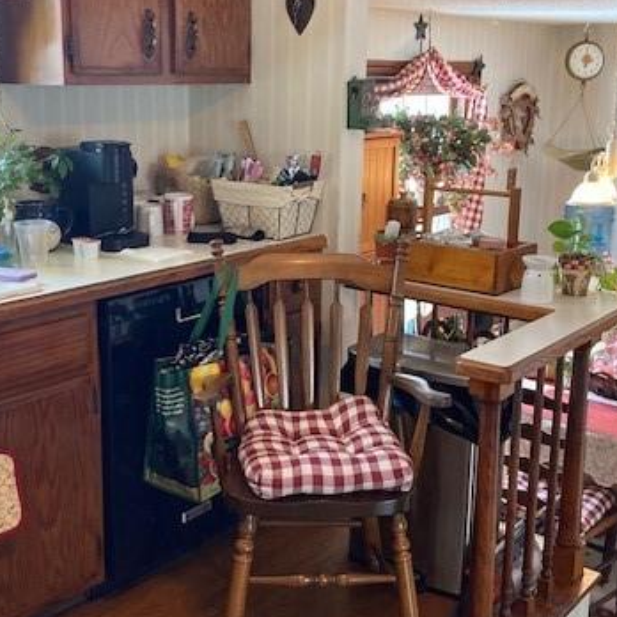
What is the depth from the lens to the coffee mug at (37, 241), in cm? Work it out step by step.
Edge pixels: (35, 219), (35, 270)
Physical span across the view ≈ 13.9 cm
Span in pixels = 270 − 219 = 51 px
Focal length ≈ 900 px
Distance = focal length × physical span ÷ span in pixels = 900 × 13.9 ÷ 51 = 245.3 cm
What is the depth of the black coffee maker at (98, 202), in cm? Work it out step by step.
Edge pixels: (105, 140), (105, 251)
Physical span across the view ≈ 32.8 cm
Span in pixels = 251 − 140 = 111 px
Distance = focal length × physical span ÷ span in pixels = 900 × 32.8 ÷ 111 = 265.9 cm
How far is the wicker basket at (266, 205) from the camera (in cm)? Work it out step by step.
Edge pixels: (211, 191), (321, 198)
Physical span across the view ≈ 35.3 cm
Span in pixels = √((321 − 211)² + (198 − 191)²) = 110 px
Distance = focal length × physical span ÷ span in pixels = 900 × 35.3 ÷ 110 = 288.8 cm
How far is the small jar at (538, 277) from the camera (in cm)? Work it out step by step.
Edge pixels: (538, 254), (538, 303)
Physical span across the view ≈ 13.6 cm
Span in pixels = 303 − 254 = 49 px
Distance = focal length × physical span ÷ span in pixels = 900 × 13.6 ÷ 49 = 249.8 cm
